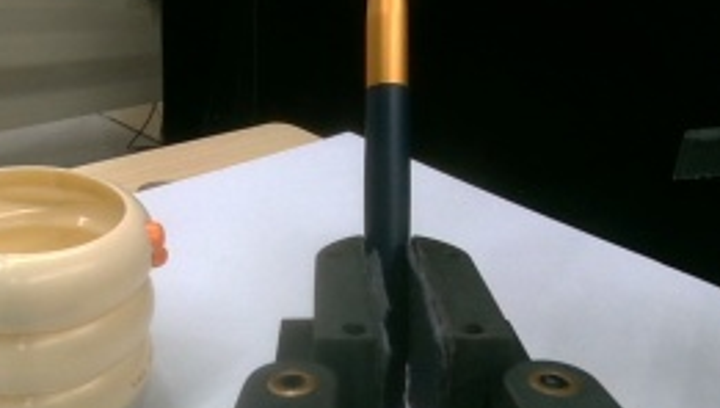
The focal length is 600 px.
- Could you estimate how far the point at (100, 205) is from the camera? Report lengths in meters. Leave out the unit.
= 0.277
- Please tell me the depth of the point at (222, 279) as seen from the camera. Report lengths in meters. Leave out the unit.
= 0.395
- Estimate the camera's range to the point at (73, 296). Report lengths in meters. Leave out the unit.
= 0.220
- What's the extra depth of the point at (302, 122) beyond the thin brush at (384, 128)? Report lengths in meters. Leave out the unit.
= 1.484
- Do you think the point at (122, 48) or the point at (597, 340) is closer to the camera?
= point at (597, 340)
